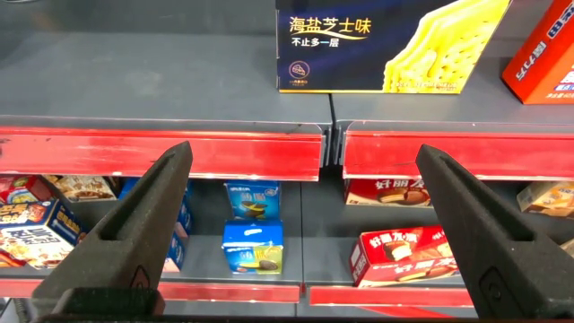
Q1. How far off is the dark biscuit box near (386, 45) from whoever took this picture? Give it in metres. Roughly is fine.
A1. 0.22 m.

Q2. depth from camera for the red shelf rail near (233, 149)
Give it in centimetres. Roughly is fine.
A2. 23 cm.

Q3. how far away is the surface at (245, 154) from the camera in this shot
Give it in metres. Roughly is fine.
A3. 0.24 m.

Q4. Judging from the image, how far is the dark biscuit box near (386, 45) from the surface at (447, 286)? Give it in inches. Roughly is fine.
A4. 19 in.

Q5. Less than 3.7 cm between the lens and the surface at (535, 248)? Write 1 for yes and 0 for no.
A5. 0

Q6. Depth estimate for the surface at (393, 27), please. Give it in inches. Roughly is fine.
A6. 8 in.

